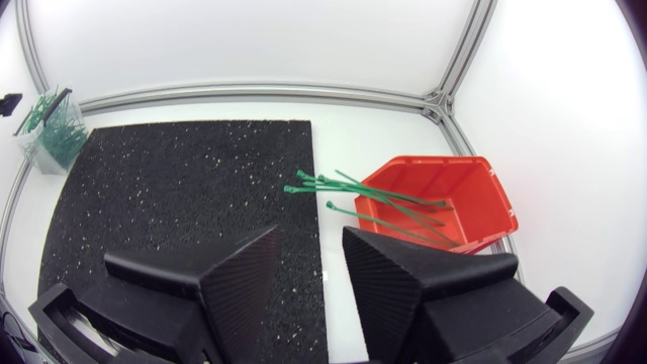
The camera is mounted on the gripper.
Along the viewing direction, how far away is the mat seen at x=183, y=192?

approx. 13.5 inches

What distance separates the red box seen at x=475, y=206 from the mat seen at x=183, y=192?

approx. 20.0 inches

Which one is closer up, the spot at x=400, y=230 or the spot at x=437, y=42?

the spot at x=400, y=230

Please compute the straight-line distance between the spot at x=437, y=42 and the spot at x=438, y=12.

approx. 3.3 inches

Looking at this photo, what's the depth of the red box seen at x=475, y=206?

approx. 13.1 inches

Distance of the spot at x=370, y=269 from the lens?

approx. 2.8 inches

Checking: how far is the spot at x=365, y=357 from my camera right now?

approx. 9.1 inches

